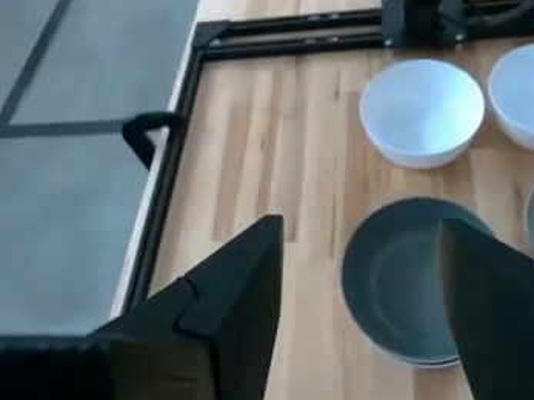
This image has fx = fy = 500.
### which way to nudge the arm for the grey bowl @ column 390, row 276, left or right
right

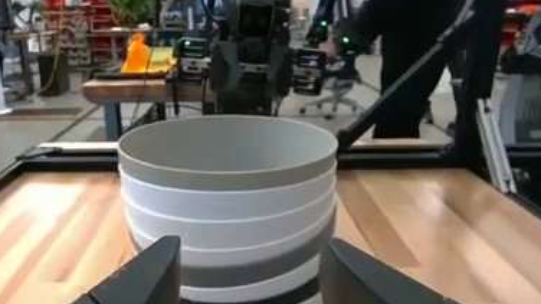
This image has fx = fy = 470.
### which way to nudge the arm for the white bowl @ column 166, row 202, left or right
left

